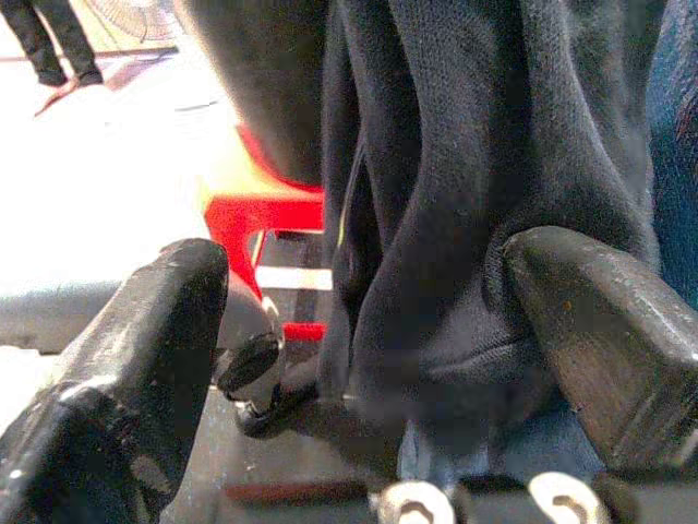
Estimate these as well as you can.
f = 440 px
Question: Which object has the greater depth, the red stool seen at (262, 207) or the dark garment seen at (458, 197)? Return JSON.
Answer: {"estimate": "red stool"}

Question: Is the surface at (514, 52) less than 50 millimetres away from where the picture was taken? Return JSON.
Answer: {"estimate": false}

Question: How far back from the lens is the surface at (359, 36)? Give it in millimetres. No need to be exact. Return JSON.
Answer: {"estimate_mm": 90}

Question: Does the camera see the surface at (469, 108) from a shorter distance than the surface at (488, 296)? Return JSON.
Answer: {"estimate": true}

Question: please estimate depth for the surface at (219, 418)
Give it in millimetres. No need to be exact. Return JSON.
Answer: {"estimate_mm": 782}

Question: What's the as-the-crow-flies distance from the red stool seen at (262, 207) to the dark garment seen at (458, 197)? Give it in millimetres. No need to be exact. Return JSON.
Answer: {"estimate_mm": 425}

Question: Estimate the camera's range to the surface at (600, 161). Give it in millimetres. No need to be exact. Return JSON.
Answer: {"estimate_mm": 91}

